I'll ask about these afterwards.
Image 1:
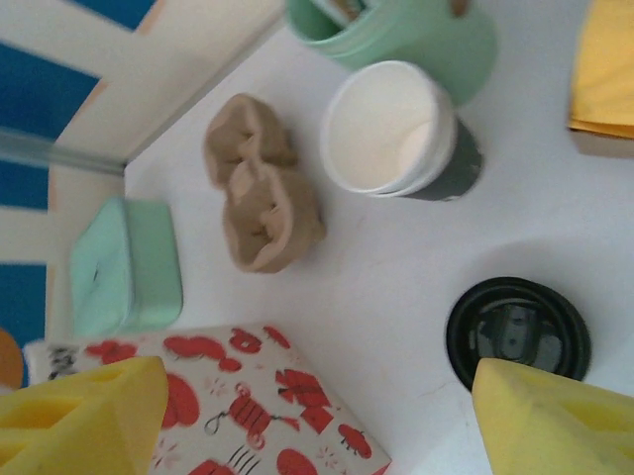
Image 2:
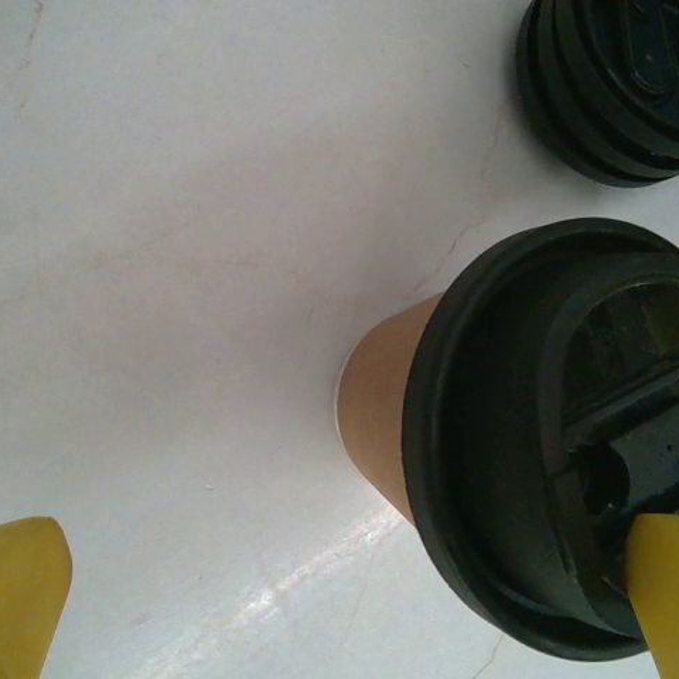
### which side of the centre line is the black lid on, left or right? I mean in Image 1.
Right

